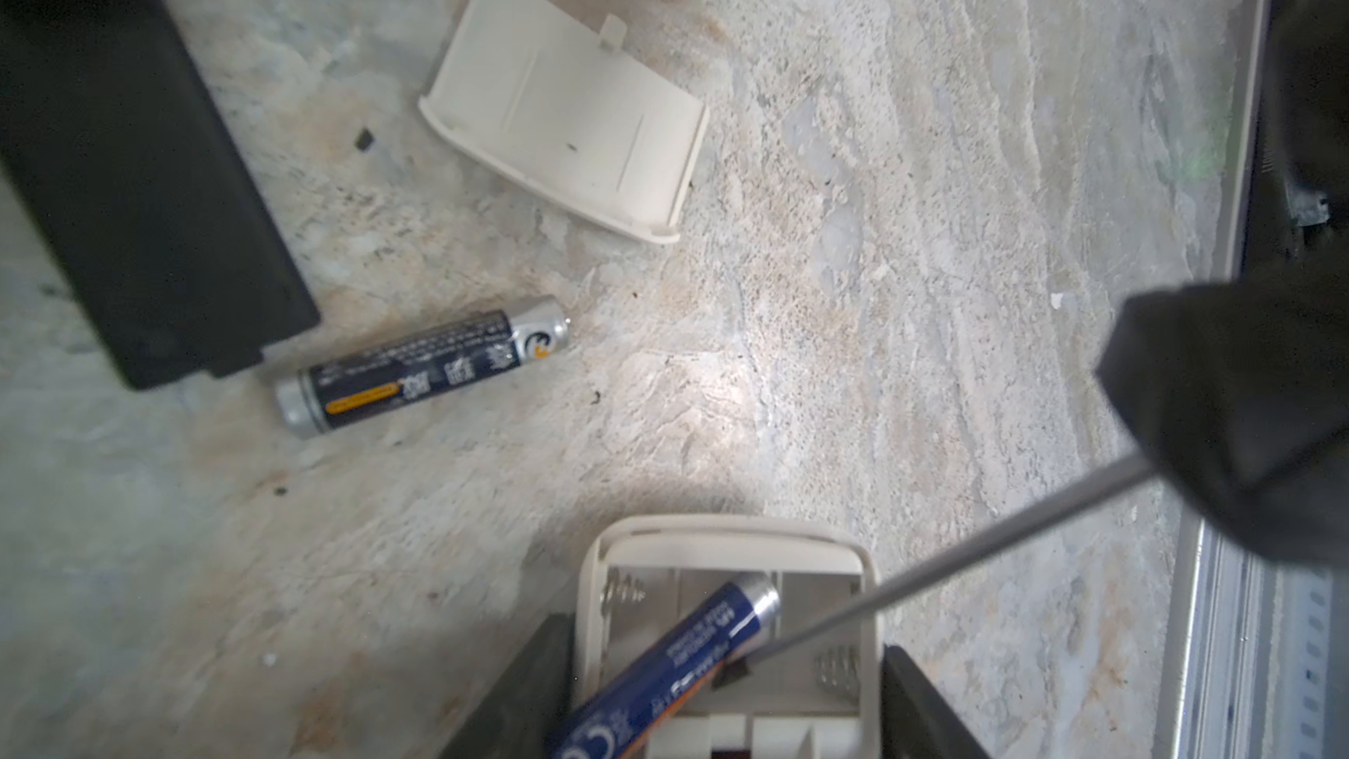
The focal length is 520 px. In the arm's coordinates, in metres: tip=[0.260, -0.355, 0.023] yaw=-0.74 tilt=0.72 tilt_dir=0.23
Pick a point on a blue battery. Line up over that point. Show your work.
Blue battery: at (608, 727)
Where the gripper would land: (705, 646)
Gap right in the image ≈ -0.022 m
Gap up in the image ≈ 0.000 m
Image right, in the arm's axes = (cos(yaw), sin(yaw)) = (cos(-0.74), sin(-0.74)) = (0.738, -0.674)
Image up, in the arm's axes = (-sin(yaw), cos(yaw)) = (0.674, 0.738)
Move = gap right · image right + gap up · image up = -0.022 · (0.738, -0.674) + 0.000 · (0.674, 0.738) = (-0.016, 0.015) m
Target = tip + move = (0.260, -0.355) + (-0.016, 0.015) = (0.244, -0.340) m
Length of the move = √((-0.016)² + 0.015²) = 0.022 m
Already lined up (within 0.02 m)? 0.022 ≥ 0.02, so no
